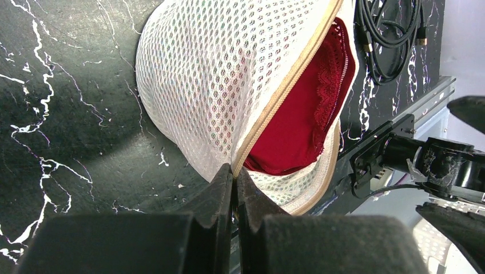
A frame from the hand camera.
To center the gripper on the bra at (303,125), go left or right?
Right
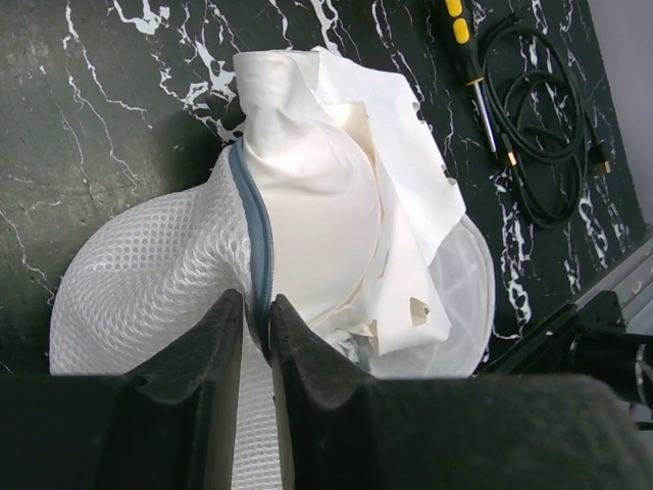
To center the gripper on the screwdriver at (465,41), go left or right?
Right
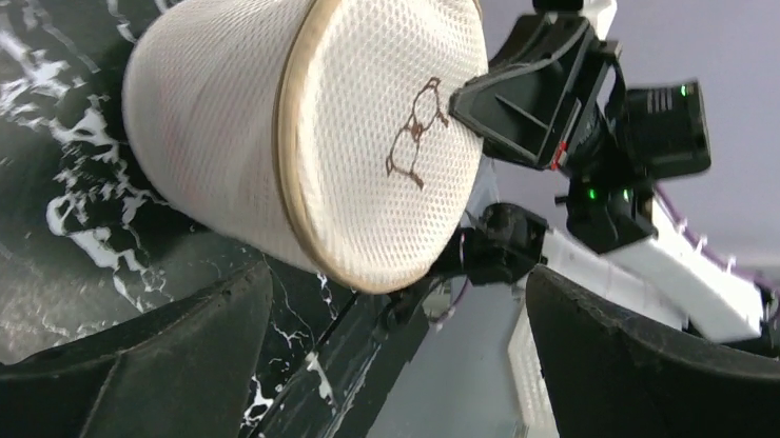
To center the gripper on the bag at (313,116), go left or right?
Left
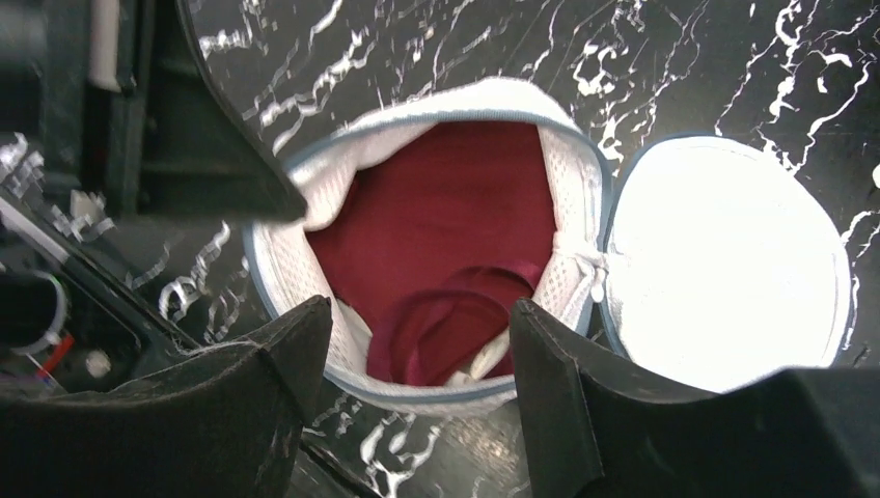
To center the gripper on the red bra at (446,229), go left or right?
Right
